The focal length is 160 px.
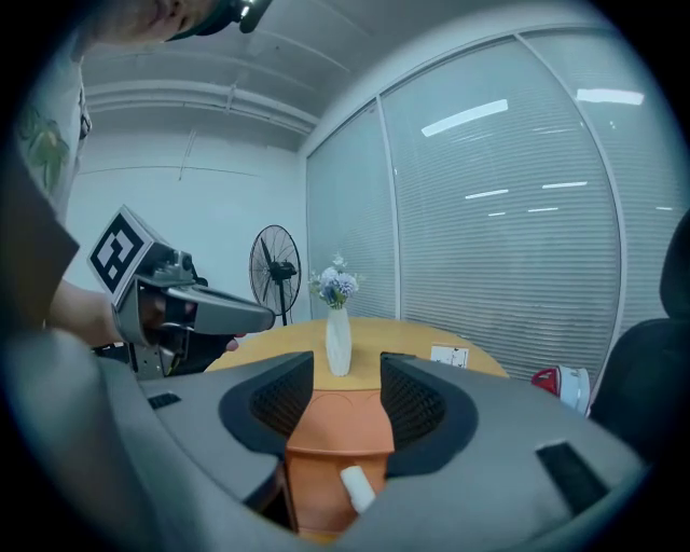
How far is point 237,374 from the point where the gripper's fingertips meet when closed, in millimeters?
64

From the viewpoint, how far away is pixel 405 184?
853mm

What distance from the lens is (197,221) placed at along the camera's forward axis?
1.252 m

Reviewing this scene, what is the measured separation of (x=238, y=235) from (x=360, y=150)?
142.4cm

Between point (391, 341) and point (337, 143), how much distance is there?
5.474 ft

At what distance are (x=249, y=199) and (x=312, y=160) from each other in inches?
33.59

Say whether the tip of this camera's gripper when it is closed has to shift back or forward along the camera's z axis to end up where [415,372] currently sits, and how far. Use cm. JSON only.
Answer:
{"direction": "back", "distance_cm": 4.3}

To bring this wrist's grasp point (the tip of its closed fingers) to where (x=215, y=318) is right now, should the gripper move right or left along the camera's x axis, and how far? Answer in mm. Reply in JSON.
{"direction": "left", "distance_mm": 106}

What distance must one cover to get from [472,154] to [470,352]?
34.83 inches

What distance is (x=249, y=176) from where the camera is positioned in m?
1.537

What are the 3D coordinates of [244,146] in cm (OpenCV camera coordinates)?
(-120.1, -152.7, 146.1)

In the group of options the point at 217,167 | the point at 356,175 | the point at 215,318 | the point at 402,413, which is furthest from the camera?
the point at 217,167

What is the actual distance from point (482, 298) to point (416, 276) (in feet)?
1.153

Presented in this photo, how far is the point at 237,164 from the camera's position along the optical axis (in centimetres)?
144.4

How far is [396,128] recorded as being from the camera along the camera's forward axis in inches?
33.02

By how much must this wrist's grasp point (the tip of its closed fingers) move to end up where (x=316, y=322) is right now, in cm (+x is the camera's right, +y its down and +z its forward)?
(-16.0, 24.4, 82.9)

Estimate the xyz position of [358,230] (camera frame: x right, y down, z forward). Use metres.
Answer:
(0.104, -0.318, 1.171)

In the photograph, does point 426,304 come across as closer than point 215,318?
No

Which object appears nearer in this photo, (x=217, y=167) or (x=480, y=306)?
(x=480, y=306)

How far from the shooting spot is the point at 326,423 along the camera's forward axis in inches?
8.65

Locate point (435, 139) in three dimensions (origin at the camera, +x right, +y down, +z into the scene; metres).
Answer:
(0.502, -0.741, 0.676)

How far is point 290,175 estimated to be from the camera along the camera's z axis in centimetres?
182.3

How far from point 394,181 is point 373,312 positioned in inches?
34.20

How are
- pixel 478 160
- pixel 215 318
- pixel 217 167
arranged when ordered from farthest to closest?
pixel 217 167 → pixel 478 160 → pixel 215 318

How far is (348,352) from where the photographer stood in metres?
0.438

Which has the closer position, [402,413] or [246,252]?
[402,413]

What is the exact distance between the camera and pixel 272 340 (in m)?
0.695
